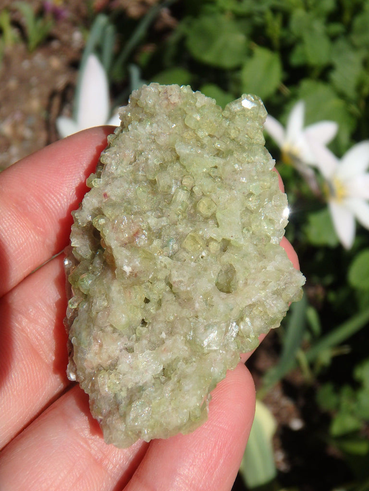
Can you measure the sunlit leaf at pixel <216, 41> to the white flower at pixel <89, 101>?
81mm
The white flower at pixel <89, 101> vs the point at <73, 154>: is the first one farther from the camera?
yes
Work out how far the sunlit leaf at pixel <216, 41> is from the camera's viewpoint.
417mm
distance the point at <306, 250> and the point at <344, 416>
97mm
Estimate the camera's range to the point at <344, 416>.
403mm
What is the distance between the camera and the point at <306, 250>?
448mm
